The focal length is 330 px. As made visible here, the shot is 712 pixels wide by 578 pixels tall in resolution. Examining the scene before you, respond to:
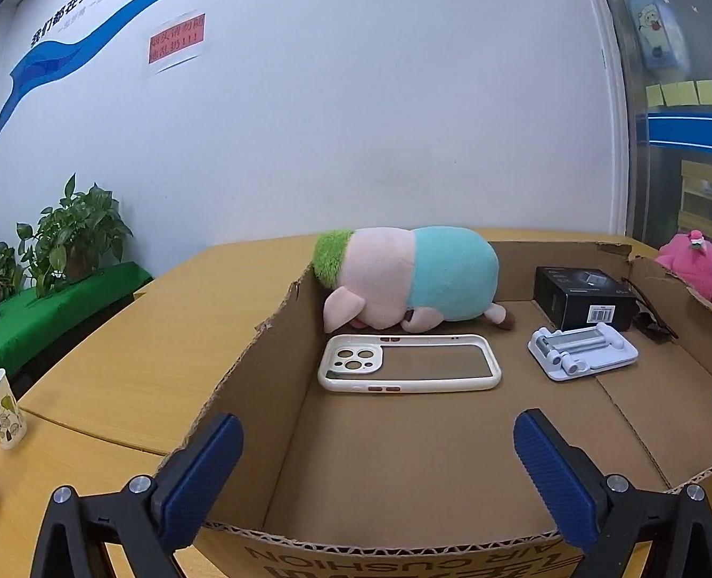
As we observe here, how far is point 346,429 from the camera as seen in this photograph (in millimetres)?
211

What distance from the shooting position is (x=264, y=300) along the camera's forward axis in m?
0.471

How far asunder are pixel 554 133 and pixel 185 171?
1.130 meters

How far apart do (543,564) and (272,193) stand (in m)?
0.959

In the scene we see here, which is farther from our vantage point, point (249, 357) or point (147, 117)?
point (147, 117)

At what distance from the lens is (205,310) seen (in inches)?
18.10

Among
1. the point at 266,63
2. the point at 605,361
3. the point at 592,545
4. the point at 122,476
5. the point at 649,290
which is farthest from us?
the point at 266,63

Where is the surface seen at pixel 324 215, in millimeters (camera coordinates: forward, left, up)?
(910, 91, 211)

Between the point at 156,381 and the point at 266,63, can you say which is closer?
the point at 156,381

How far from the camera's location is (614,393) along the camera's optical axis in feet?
0.647

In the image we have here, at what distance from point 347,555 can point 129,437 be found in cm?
24.6

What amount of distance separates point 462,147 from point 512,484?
2.830 feet

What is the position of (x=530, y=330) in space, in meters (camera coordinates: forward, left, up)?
(0.312, -0.187, -0.042)

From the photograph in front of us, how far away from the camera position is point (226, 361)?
31.9cm

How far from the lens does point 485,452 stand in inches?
6.93

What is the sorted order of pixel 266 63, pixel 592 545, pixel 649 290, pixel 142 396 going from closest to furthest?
1. pixel 592 545
2. pixel 142 396
3. pixel 649 290
4. pixel 266 63

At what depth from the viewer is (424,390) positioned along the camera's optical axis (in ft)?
0.779

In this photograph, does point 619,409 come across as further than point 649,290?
No

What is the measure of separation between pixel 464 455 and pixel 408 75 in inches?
35.70

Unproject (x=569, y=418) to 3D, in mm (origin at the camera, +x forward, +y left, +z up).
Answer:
(188, -156, -93)

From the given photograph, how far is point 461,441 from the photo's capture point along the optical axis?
18.9 cm

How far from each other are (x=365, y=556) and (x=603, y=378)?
265 mm

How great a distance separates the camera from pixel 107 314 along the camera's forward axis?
0.867 meters
